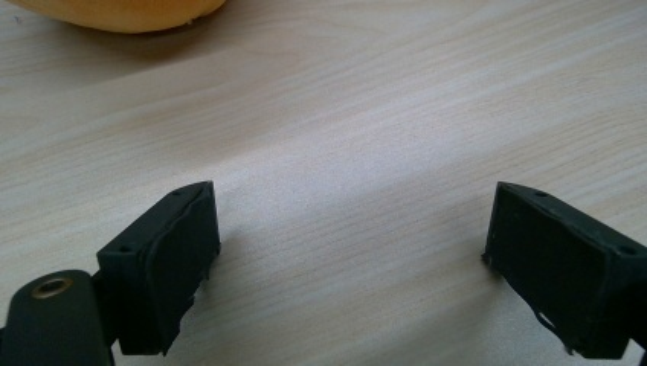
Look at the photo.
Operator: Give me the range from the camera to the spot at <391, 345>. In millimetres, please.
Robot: The spot at <391, 345> sits about 92 mm away.
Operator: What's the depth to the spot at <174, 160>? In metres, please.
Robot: Around 0.119 m.
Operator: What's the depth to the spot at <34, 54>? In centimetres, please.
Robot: Around 14.4 cm.
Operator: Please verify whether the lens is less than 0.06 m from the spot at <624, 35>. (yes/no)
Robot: no
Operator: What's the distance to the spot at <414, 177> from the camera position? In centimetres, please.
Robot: That's 11.5 cm.
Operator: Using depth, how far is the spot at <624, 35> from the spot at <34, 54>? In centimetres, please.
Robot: Looks like 26.0 cm.
